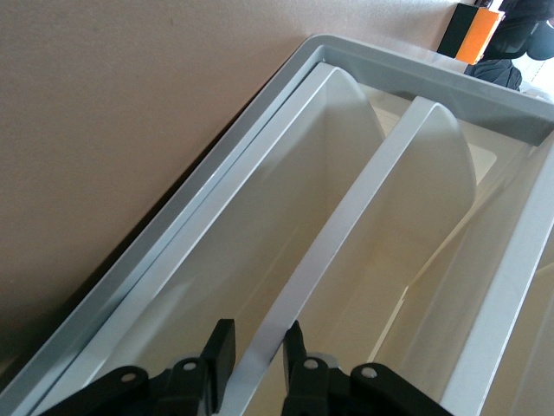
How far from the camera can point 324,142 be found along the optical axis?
25.2cm

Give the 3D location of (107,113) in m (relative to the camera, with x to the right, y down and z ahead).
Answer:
(-0.063, -0.036, 0.122)

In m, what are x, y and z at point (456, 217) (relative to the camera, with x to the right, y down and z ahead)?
(0.141, 0.005, 0.265)

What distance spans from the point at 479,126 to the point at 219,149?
0.148 m

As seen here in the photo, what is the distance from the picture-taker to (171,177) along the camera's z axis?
0.167 m

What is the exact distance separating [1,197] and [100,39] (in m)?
0.060

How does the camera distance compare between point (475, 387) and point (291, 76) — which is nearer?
point (475, 387)

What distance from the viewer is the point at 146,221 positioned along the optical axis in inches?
6.54

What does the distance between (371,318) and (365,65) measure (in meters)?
0.316

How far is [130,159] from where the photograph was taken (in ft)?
0.461

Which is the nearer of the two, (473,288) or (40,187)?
(40,187)

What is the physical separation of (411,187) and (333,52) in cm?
11.7

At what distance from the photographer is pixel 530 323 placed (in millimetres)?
228

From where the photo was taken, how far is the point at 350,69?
21.0 centimetres

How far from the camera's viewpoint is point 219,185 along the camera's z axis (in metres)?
0.173

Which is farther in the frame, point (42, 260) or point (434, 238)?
point (434, 238)

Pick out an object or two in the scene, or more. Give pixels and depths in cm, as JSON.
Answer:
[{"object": "white drawer lip", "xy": [346, 234], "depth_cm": 16.0}]

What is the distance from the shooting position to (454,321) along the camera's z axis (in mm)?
148
